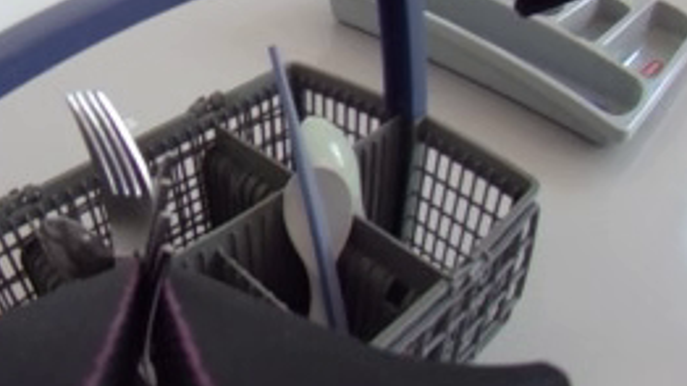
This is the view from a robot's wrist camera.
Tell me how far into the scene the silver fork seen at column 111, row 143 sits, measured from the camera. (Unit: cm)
16.4

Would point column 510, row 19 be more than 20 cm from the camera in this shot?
Yes.

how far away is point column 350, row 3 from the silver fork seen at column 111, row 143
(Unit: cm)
44.8

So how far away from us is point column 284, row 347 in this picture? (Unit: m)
0.064

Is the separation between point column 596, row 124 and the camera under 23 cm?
No.

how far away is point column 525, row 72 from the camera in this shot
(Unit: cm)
45.0

